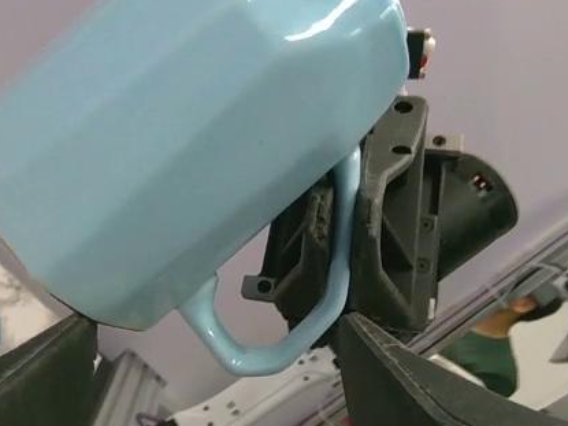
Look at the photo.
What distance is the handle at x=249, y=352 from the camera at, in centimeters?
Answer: 16.8 cm or so.
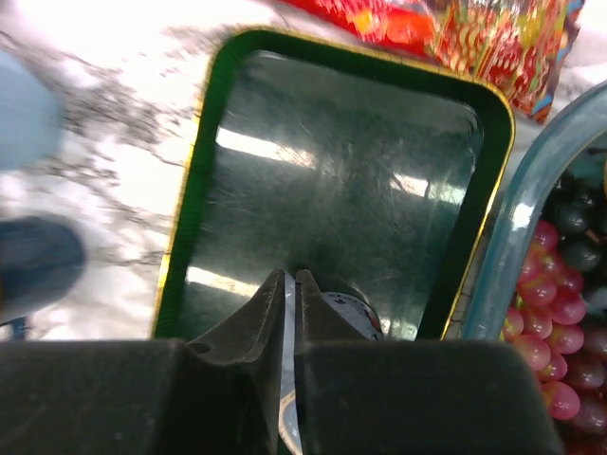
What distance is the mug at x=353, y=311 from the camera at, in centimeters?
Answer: 22.5 cm or so.
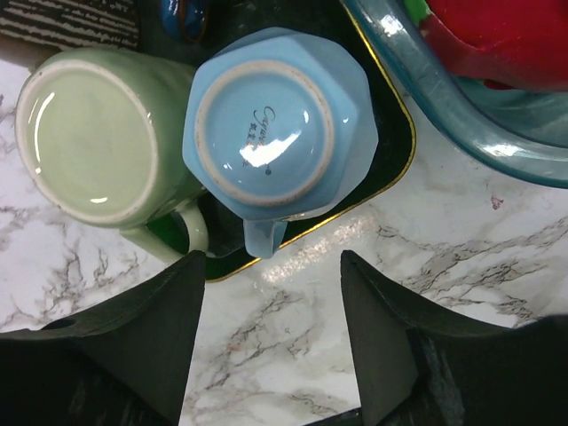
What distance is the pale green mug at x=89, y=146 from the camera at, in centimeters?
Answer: 15.3 cm or so.
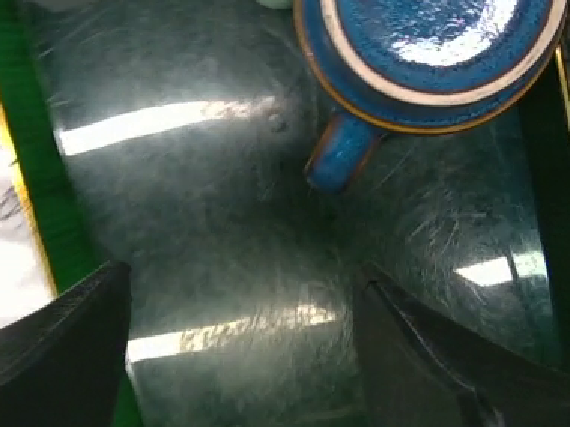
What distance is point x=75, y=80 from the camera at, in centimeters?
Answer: 21.3 cm or so.
